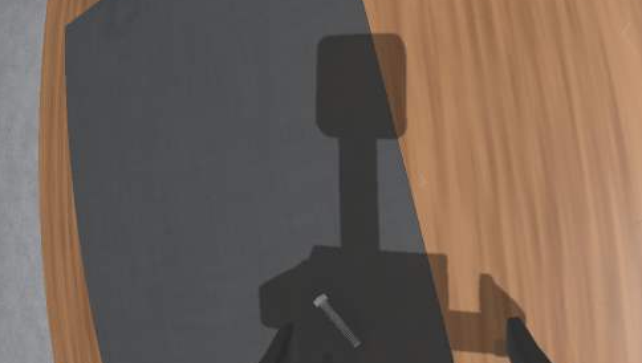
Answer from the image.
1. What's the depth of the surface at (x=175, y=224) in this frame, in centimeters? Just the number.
29.6
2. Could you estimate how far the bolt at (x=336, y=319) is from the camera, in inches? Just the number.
9.4
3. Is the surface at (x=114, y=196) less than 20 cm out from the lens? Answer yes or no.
No
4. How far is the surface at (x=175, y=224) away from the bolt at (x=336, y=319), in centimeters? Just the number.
11.0
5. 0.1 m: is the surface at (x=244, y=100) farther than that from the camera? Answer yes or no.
Yes
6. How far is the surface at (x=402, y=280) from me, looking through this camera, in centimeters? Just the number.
22.9
